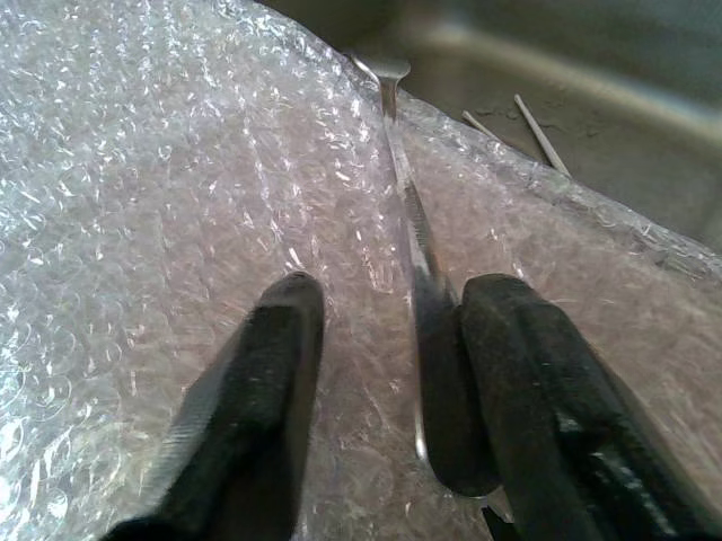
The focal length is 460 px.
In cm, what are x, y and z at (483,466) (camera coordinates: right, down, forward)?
(2.3, 3.8, 8.5)

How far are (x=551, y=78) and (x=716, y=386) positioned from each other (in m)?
0.405

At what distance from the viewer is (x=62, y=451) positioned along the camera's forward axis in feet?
0.309

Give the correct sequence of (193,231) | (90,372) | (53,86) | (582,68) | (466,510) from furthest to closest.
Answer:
(582,68)
(53,86)
(193,231)
(90,372)
(466,510)

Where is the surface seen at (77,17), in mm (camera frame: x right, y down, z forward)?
(-125, -109, 199)

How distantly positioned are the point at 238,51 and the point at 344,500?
6.23 inches

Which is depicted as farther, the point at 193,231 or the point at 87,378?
the point at 193,231

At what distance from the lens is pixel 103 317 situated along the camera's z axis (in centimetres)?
11.1

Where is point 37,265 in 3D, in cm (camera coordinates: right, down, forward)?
(-8.7, 0.0, 12.1)

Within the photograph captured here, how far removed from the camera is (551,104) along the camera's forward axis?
16.64 inches

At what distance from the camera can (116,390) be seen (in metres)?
0.100

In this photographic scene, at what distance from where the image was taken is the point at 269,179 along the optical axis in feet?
0.436

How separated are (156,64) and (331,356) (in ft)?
0.457

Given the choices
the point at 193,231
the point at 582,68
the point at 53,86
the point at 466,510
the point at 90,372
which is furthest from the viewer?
the point at 582,68

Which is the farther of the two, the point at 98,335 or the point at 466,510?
the point at 98,335

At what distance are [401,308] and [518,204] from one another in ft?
0.152

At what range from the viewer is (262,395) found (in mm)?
65

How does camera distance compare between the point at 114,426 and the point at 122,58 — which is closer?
the point at 114,426

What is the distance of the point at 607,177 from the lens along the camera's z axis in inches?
14.37

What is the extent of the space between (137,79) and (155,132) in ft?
0.111

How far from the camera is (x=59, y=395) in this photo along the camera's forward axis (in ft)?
0.331

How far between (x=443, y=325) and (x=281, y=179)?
2.53 inches

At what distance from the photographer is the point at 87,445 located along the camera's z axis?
0.309ft
